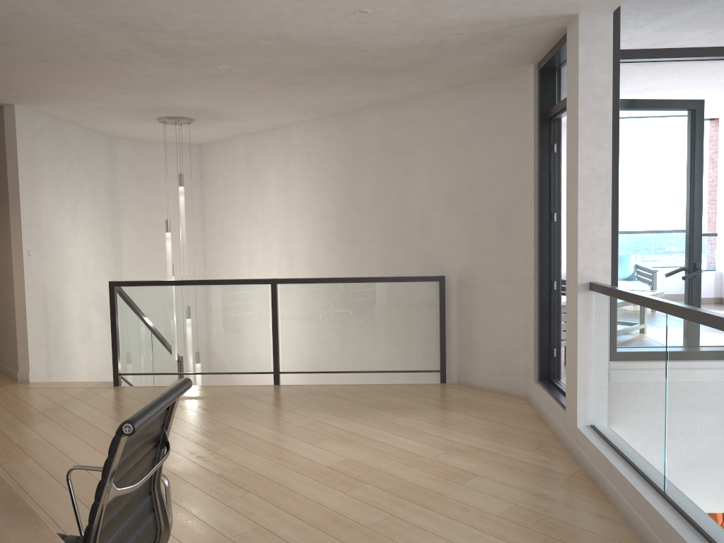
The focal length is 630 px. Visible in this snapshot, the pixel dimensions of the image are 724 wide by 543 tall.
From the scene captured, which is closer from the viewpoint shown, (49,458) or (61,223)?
(49,458)

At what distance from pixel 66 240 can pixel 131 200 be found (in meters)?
1.61

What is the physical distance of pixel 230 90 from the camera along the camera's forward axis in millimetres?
5565

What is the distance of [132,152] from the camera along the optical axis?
8407mm

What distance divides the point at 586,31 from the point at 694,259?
5.15 feet

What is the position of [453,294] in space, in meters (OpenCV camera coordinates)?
(0.85, 0.21, 5.81)

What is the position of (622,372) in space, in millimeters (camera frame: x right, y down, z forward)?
(1398, 540, 3363)

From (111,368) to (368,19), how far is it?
6005mm

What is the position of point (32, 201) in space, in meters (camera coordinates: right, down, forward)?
(-3.30, -0.70, 6.27)

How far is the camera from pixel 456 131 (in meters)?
5.66

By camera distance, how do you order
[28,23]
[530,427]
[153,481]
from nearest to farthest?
[153,481] < [28,23] < [530,427]

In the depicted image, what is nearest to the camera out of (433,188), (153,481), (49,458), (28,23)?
(153,481)

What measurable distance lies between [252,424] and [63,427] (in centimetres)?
142

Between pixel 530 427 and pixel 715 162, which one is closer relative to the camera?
pixel 715 162

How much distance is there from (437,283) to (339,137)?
206 cm

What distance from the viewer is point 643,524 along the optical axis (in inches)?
112

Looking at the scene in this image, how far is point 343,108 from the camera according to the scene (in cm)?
652

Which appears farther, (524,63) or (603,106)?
(524,63)

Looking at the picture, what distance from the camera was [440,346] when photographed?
19.0 feet

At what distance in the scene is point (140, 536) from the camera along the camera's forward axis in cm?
188

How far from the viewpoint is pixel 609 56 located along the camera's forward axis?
3.73 m

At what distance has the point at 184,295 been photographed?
5.89m

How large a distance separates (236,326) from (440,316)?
191cm
